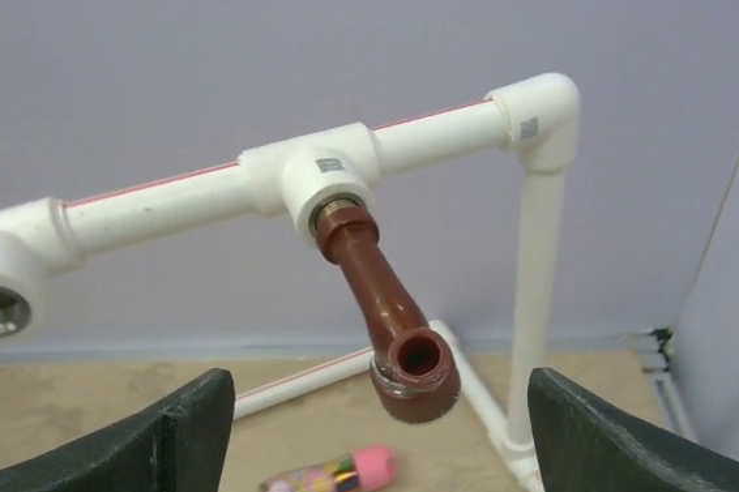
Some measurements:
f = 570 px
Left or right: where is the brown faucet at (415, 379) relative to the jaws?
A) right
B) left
A)
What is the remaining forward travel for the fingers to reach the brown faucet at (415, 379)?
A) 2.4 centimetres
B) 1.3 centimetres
A)
